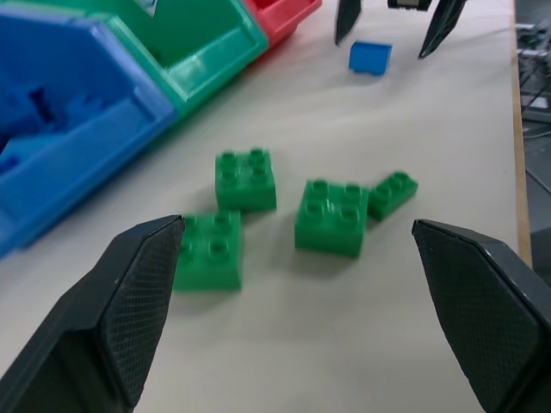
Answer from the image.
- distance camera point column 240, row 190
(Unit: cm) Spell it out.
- Eighteen centimetres
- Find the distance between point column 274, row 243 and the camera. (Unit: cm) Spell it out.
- Seventeen centimetres
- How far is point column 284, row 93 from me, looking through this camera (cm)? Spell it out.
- Twenty-seven centimetres
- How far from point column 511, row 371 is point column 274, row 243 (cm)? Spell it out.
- Twelve centimetres
